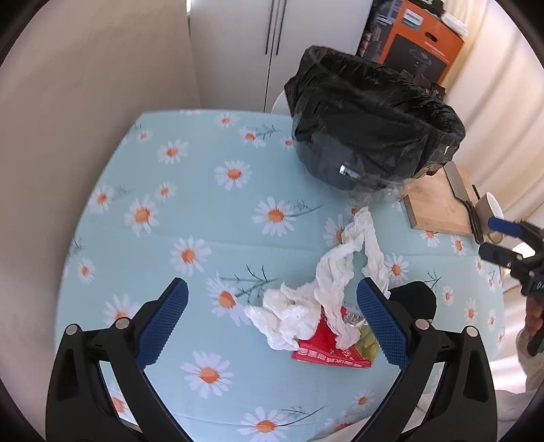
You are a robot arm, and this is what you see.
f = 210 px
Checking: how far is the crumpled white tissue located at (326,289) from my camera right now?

Close to 0.217m.

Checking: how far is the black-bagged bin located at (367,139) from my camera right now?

Close to 0.195m.

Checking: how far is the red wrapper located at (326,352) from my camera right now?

Close to 0.201m.

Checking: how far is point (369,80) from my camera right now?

Close to 0.303m.

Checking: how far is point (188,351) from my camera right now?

Close to 0.199m.

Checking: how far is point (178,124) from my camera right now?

Close to 0.379m.

